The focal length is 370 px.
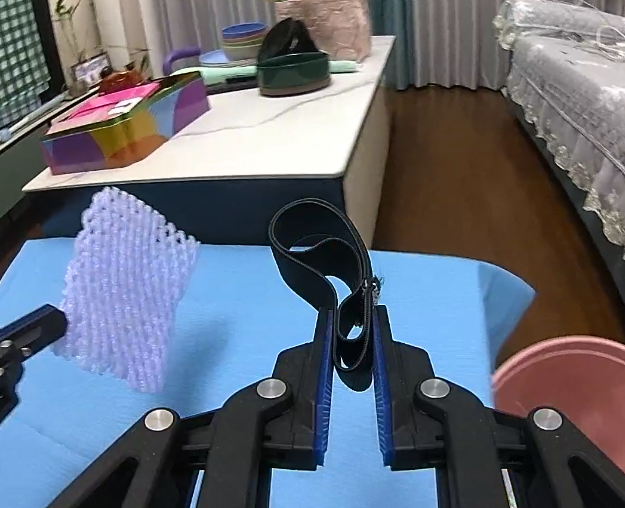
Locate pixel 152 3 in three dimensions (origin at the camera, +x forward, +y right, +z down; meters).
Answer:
(1.691, -1.025, -1.478)

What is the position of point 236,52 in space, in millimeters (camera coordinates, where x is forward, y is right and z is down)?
(803, -202, -495)

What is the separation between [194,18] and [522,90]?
1968mm

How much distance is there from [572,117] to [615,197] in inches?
12.49

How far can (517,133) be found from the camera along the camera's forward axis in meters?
1.334

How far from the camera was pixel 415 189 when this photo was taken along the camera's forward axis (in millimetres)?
1087

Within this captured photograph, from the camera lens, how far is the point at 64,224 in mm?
529

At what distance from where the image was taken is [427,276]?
1.200ft

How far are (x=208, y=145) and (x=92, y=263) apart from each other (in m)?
0.297

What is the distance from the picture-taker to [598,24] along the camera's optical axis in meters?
0.983

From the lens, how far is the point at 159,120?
1.617 ft

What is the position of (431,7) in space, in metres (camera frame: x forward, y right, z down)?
(1.623, 0.634, -1.370)

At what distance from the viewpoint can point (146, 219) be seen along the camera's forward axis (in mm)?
263

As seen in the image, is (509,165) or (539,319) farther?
(509,165)

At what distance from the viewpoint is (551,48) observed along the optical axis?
2.955ft

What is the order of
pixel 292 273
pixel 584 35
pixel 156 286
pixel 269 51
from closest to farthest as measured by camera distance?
1. pixel 292 273
2. pixel 156 286
3. pixel 269 51
4. pixel 584 35

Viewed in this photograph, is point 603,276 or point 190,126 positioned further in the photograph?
point 603,276

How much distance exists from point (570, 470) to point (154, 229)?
28.5 centimetres

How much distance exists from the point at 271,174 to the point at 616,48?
1.524m

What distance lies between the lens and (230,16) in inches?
74.28

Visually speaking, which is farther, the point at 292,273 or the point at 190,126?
the point at 190,126

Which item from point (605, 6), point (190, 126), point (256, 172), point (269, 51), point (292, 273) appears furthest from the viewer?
point (605, 6)

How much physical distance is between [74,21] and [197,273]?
2010 millimetres
